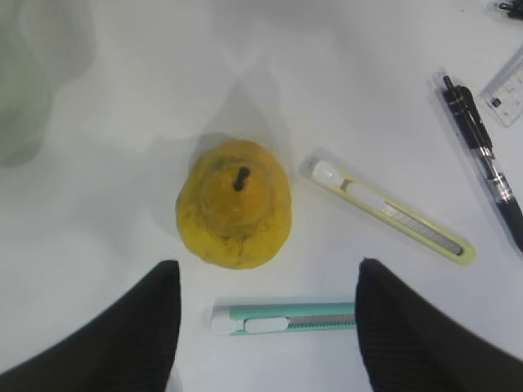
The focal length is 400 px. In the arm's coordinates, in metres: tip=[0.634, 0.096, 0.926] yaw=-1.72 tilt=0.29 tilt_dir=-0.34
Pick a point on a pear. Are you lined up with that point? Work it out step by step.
Pear: pixel (234, 205)
Where the gripper would land: (258, 230)
Offset right in the picture ≈ -0.011 m
Offset up in the picture ≈ 0.015 m
Picture right, in the arm's axes = (cos(yaw), sin(yaw)) = (cos(-1.72), sin(-1.72)) = (-0.149, -0.989)
Picture up, in the arm's axes = (-sin(yaw), cos(yaw)) = (0.989, -0.149)
Move = offset right * picture right + offset up * picture up = -0.011 * (-0.149, -0.989) + 0.015 * (0.989, -0.149) = (0.016, 0.009) m
Target = tip + move = (0.634, 0.096) + (0.016, 0.009) = (0.650, 0.105) m
Distance to move = sqrt(0.016^2 + 0.009^2) = 0.018 m
Lined up (within 0.02 m)? 0.018 < 0.02, so yes
